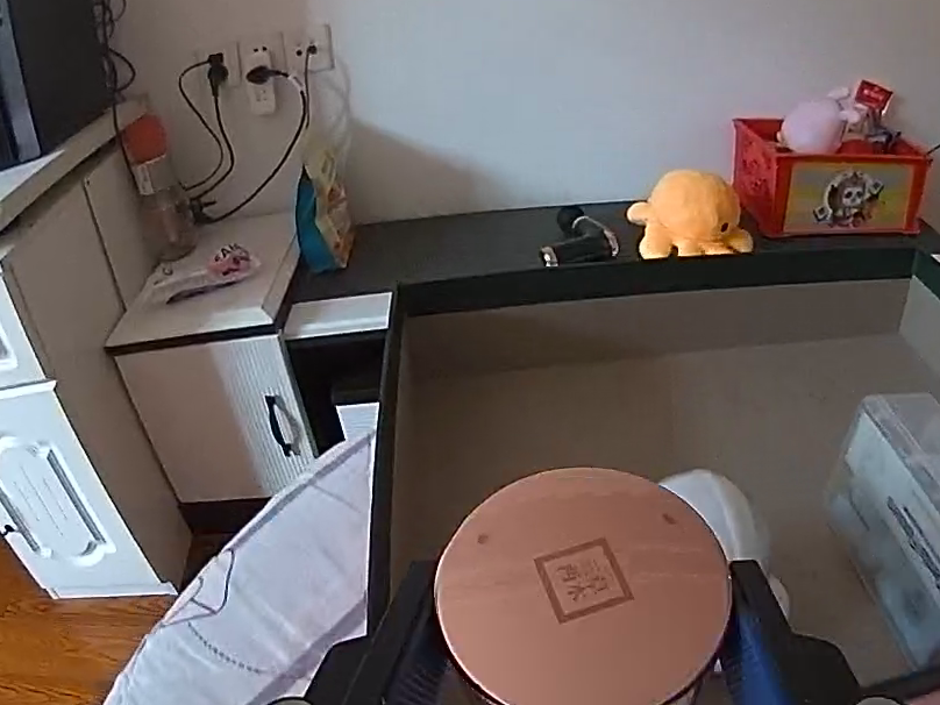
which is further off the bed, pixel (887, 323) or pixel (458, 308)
Pixel (458, 308)
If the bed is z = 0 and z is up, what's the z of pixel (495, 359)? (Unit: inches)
0.6 inches
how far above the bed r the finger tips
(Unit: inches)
4.1 inches
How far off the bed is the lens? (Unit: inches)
8.3 inches
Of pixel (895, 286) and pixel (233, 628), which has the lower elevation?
Pixel (233, 628)
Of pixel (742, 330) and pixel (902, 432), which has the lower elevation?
Pixel (742, 330)
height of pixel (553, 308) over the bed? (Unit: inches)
1.5 inches
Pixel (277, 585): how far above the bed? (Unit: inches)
0.0 inches
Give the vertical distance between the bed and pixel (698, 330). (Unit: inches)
0.8 inches
